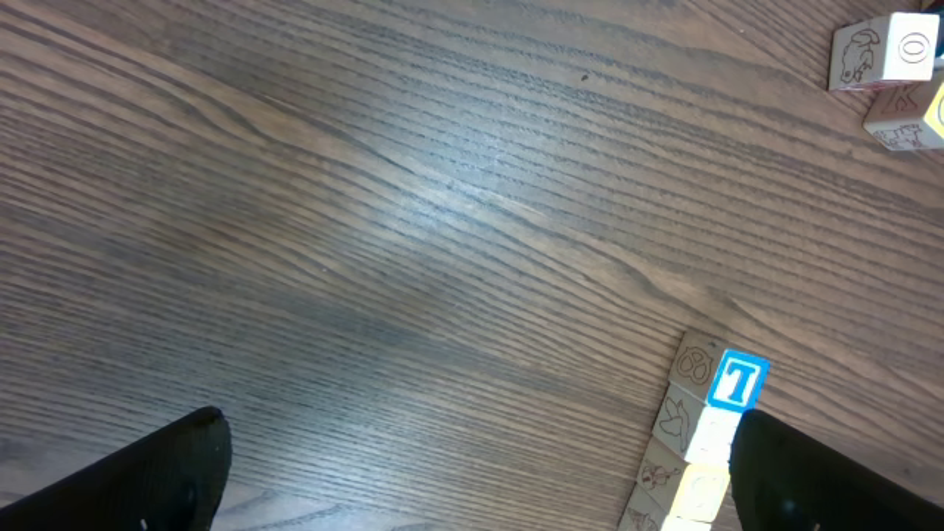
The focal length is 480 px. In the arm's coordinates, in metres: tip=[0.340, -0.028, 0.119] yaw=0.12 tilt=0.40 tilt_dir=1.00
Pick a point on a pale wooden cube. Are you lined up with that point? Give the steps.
Pale wooden cube: at (903, 123)
Going straight down, the gripper lands at: (397, 299)
Gap right in the picture ≈ 0.258 m
Gap up in the picture ≈ 0.089 m
Picture right, in the arm's axes = (cos(yaw), sin(yaw)) = (cos(0.12), sin(0.12)) = (0.993, 0.120)
Picture up, in the arm's axes = (-sin(yaw), cos(yaw)) = (-0.120, 0.993)
Move = gap right × picture right + gap up × picture up = 0.258 × (0.993, 0.120) + 0.089 × (-0.120, 0.993) = (0.246, 0.119) m
Goal = tip + move = (0.340, -0.028) + (0.246, 0.119) = (0.586, 0.091) m
Distance to move = √(0.246² + 0.119²) = 0.273 m
Lined up (within 0.02 m)? 0.273 ≥ 0.02, so no
